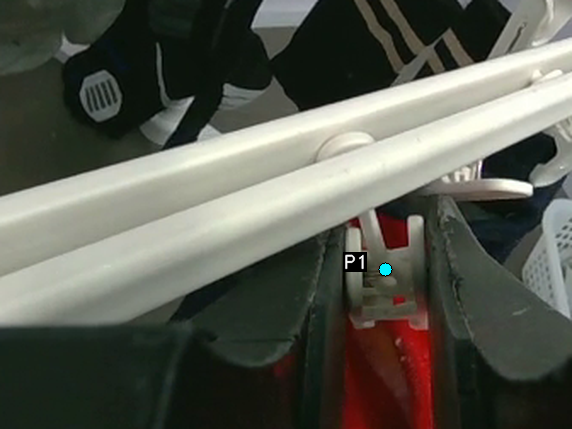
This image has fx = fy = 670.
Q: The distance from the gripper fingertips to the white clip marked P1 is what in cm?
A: 1.8 cm
